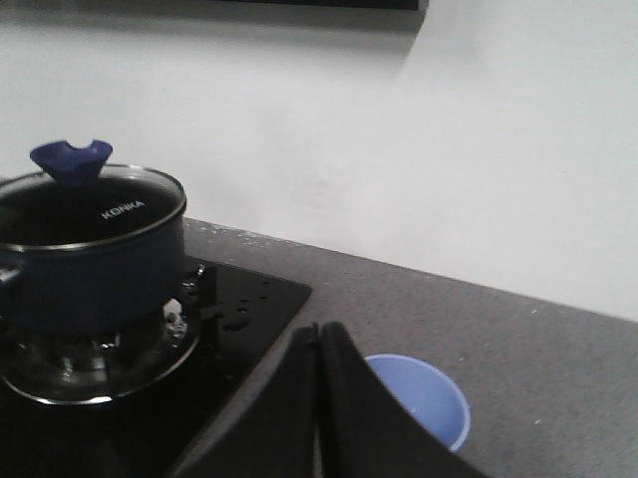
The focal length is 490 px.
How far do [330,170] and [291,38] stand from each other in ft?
0.535

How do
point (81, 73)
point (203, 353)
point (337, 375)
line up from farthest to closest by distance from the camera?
point (81, 73), point (203, 353), point (337, 375)

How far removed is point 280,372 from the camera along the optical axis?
8.9cm

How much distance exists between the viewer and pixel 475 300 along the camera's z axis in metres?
0.567

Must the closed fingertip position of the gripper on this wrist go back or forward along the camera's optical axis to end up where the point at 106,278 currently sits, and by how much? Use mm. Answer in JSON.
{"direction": "forward", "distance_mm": 258}

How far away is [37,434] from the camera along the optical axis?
0.378 m

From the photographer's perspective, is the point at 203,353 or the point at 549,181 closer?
the point at 203,353

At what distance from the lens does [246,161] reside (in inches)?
25.98

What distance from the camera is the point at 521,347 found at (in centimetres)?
50.0

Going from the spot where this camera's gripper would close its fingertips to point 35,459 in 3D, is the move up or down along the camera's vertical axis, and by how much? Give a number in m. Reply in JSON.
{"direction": "down", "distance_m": 0.137}

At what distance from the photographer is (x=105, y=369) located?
0.424 metres

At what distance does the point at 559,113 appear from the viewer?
50.9cm

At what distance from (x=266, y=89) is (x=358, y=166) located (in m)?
0.149

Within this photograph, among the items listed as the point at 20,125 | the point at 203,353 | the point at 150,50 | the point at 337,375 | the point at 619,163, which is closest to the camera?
the point at 337,375

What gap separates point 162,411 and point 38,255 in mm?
158

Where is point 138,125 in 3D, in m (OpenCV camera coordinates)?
(-0.262, -0.146, 0.696)

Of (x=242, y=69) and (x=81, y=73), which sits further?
(x=81, y=73)

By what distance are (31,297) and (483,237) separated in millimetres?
472

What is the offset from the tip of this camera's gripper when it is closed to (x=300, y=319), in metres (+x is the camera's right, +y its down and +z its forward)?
(-0.025, 0.066, 0.410)

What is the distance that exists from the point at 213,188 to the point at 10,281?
361 mm

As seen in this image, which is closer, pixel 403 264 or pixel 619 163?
pixel 619 163

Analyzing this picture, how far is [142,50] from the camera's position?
2.108 feet

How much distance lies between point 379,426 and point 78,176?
1.274 ft

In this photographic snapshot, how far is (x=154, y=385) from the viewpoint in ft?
1.402

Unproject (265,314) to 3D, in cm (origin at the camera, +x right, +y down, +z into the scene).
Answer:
(-6.1, 9.2, 52.2)

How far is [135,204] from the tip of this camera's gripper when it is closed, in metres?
0.329

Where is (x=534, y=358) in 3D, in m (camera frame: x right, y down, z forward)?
(0.210, 0.128, 0.487)
